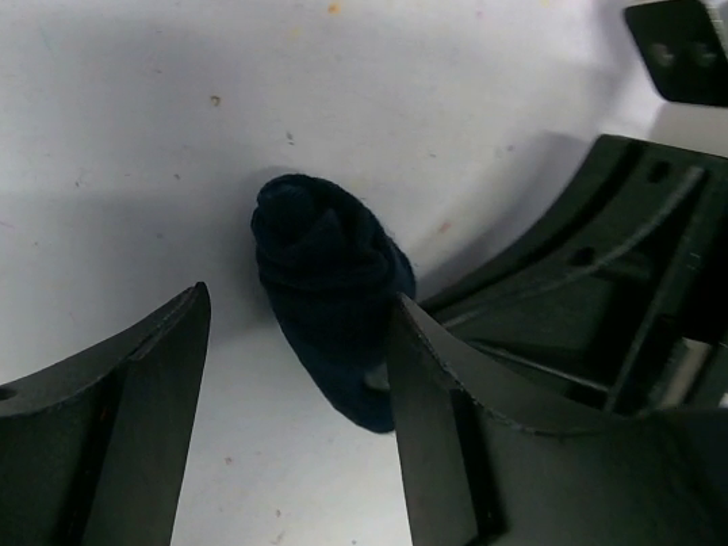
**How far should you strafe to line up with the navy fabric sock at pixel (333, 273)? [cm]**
That's 1.1 cm to the right.

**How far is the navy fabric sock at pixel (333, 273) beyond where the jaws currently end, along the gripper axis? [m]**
Something like 0.011 m.

